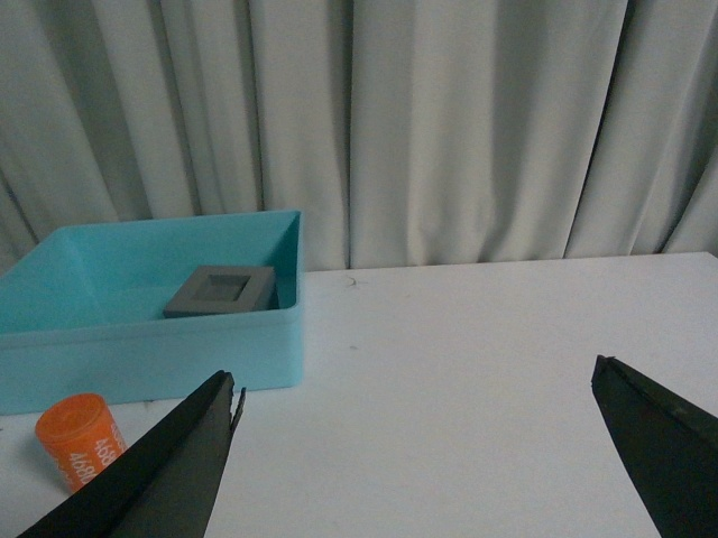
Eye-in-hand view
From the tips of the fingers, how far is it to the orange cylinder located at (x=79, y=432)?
0.308 meters
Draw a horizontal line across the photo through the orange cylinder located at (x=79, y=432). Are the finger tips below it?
no
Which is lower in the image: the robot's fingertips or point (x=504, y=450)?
point (x=504, y=450)
